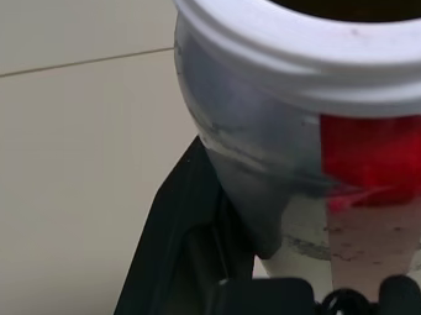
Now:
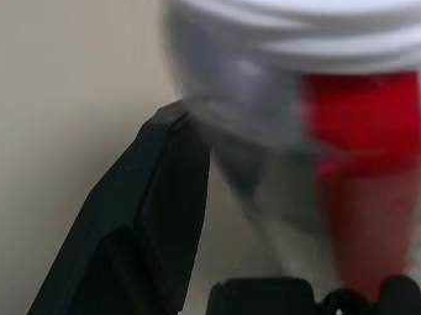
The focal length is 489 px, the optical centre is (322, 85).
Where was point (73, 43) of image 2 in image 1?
hidden
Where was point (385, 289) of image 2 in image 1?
on the gripper
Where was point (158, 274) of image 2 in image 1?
on the gripper
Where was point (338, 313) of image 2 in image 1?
on the gripper
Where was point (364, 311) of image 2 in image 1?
on the gripper
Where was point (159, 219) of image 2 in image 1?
on the gripper
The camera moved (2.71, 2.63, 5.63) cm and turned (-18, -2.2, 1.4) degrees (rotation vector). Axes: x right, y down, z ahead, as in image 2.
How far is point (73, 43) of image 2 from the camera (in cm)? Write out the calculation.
Match in image 1: hidden, so can't triangulate
Estimated depth ≈ 19.7 cm
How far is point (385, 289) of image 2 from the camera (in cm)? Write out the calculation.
Match in image 1: it moves with the camera, so can't triangulate
Estimated depth ≈ 6.4 cm
